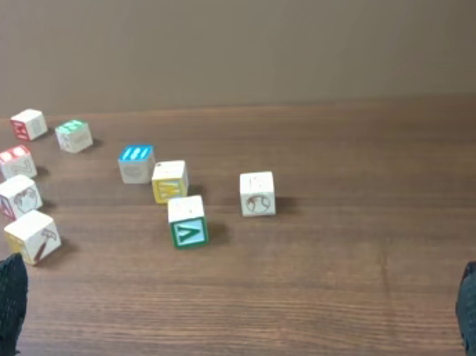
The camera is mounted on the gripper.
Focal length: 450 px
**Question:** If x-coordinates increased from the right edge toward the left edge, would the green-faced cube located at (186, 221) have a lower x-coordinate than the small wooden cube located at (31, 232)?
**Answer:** Yes.

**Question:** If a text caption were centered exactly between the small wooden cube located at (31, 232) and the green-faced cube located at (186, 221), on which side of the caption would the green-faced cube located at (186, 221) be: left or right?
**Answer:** Right.

